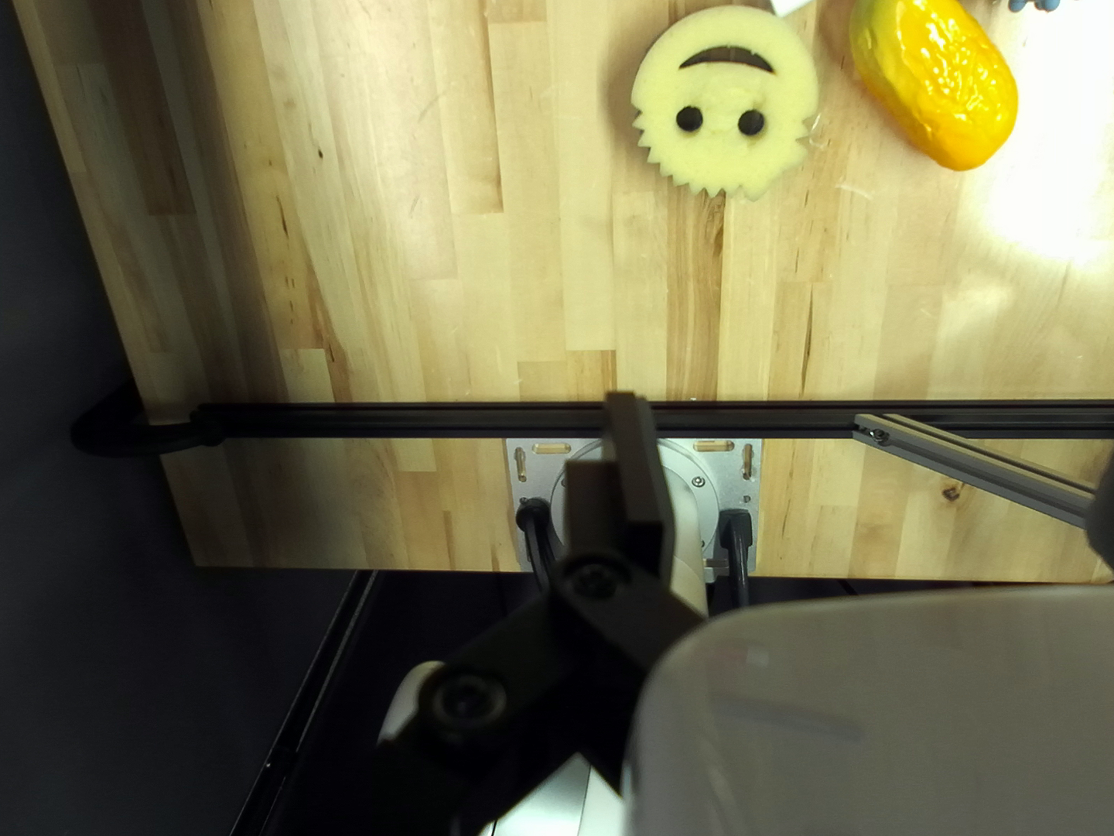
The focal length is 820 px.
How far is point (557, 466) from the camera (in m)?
0.621
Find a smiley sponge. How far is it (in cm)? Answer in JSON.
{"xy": [725, 94], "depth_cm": 45.7}
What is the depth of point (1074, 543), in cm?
60.5
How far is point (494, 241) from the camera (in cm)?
54.8
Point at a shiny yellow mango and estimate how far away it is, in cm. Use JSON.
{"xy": [931, 65], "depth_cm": 42.8}
